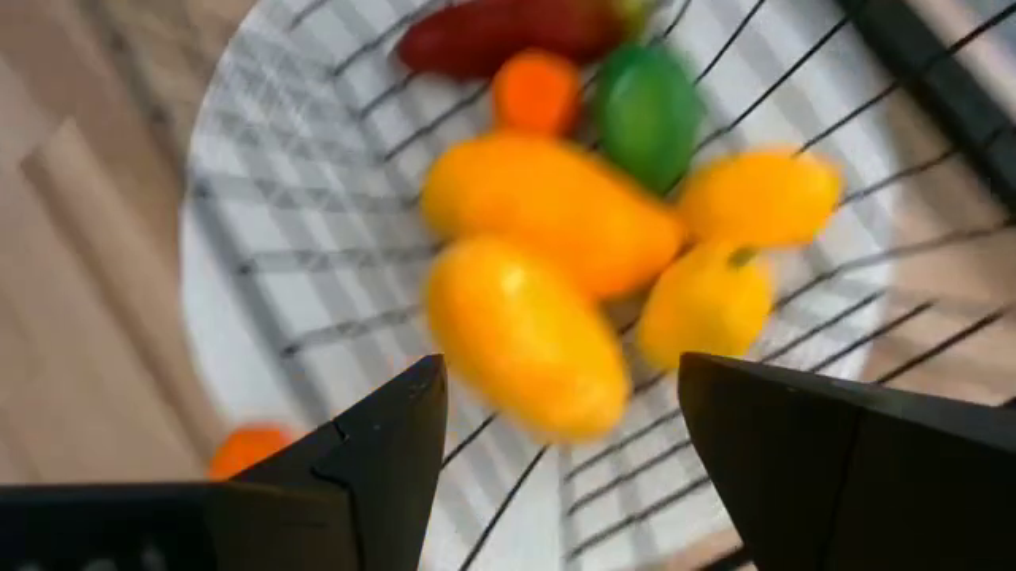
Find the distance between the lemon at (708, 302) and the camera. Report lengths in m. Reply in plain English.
The distance from the camera to the lemon at (708, 302) is 0.195 m.
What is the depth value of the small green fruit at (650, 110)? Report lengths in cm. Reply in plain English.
Looking through the camera, the small green fruit at (650, 110) is about 21.2 cm away.
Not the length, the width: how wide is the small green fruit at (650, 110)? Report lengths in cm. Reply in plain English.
The width of the small green fruit at (650, 110) is 4.6 cm.
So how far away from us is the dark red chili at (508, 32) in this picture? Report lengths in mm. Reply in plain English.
The dark red chili at (508, 32) has a depth from the camera of 240 mm.
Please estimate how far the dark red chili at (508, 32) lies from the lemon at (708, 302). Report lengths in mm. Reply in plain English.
Between the dark red chili at (508, 32) and the lemon at (708, 302), the distance is 153 mm.
